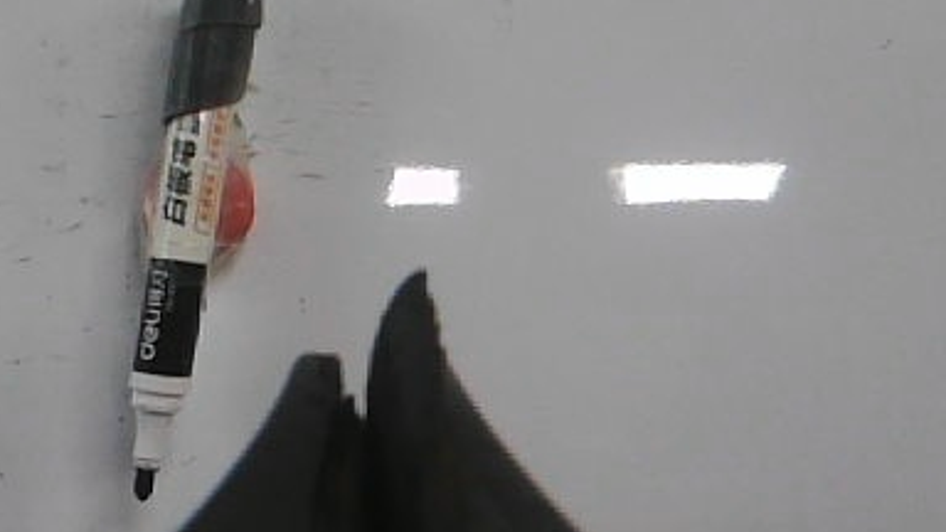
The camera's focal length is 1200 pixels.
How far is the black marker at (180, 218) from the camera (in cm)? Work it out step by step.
Real size: about 1.6 cm
Opposite edges: (153, 214), (216, 225)
Size in the image = sqrt((216 - 153)^2 + (225 - 214)^2) = 64 px
Depth = focal length * real size / size in the image = 1200 * 1.6 / 64 = 30.0 cm
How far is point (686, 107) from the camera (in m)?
0.34
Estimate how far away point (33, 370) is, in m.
0.32
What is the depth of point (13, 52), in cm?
32.4
